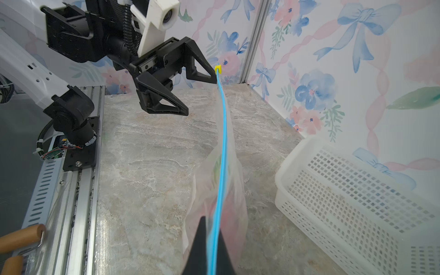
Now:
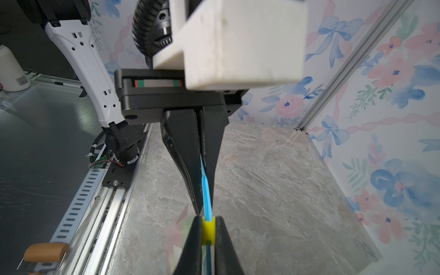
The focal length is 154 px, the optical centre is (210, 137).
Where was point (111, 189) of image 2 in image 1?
[75, 172]
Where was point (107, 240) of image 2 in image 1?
[87, 211]
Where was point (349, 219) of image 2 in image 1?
[289, 131]
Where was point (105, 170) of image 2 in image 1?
[62, 158]
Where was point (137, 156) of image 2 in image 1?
[95, 137]
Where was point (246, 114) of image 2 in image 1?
[194, 81]
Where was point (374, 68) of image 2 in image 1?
[277, 12]
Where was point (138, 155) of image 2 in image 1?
[95, 135]
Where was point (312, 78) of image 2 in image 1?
[237, 33]
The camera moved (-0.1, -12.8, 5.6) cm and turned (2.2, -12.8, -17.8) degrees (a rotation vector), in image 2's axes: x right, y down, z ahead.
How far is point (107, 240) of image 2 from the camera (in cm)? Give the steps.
Match in image 1: (87, 211)
Lens distortion: small, but non-square pixels can throw off triangulation
Estimated depth ≈ 34.6 cm
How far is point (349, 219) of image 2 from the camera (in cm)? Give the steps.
Match in image 1: (289, 131)
Lens distortion: small, but non-square pixels can throw off triangulation
Estimated depth ≈ 51.2 cm
